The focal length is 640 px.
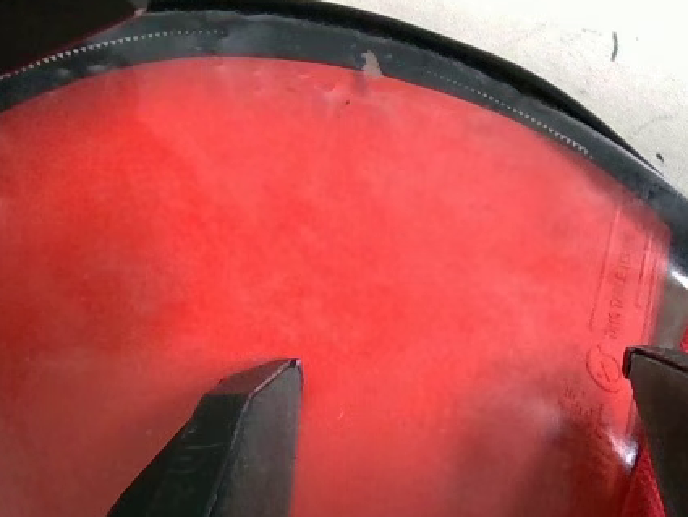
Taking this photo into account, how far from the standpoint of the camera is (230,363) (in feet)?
0.369

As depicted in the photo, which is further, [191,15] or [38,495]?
[191,15]

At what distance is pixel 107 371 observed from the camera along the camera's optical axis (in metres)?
0.109

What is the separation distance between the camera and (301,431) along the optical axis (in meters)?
0.107

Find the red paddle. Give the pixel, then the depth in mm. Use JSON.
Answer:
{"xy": [293, 350], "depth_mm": 115}

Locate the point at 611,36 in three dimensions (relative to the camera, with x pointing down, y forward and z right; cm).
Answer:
(-6.7, 19.0, 8.0)

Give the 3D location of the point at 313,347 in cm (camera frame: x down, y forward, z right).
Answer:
(1.6, 11.5, -0.5)

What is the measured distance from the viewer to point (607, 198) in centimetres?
13.3

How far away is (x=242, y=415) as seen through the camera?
0.266 feet

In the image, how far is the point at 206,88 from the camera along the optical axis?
0.138 m

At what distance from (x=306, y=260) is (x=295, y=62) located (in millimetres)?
48

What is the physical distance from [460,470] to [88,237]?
7.8cm

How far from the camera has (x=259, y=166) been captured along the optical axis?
13.2 cm

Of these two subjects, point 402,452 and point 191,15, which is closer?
point 402,452

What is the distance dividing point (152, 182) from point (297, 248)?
1.19 inches

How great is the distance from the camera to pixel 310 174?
132 mm

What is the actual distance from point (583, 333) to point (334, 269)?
0.161 ft
